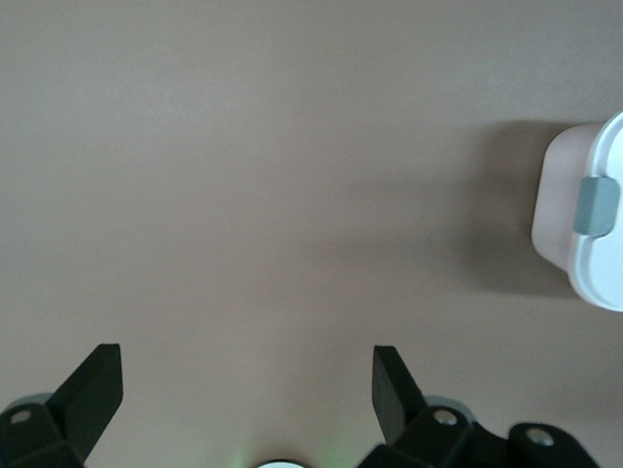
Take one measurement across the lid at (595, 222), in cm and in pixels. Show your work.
True size ~ 19.4 cm
Edges: (595, 138), (595, 304)
Size in the image = 304 - 138 = 166 px
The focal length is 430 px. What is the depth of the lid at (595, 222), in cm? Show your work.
Depth = focal length * true size / size in the image = 430 * 19.4 / 166 = 50.3 cm
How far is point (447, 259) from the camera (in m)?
0.649
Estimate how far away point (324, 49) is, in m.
0.601
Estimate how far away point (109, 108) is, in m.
0.626
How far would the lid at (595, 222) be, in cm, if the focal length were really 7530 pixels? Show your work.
Depth = focal length * true size / size in the image = 7530 * 19.4 / 166 = 880.0 cm
